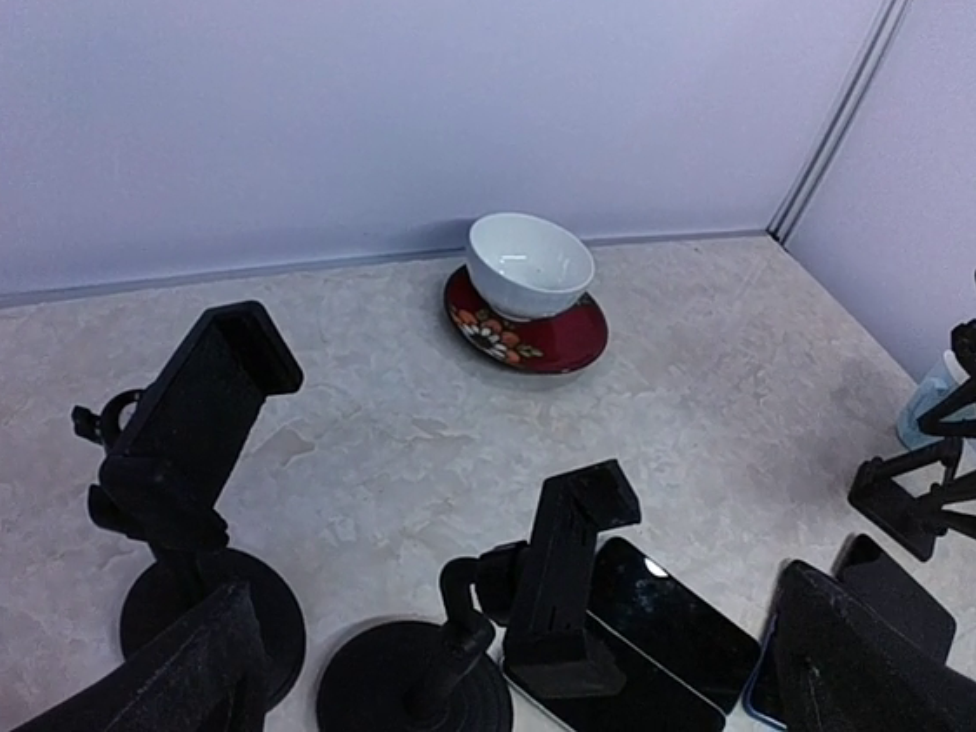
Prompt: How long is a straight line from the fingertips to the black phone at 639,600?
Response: 0.335 m

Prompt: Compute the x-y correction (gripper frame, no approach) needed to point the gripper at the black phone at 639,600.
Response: right: 0.087 m; down: 0.257 m

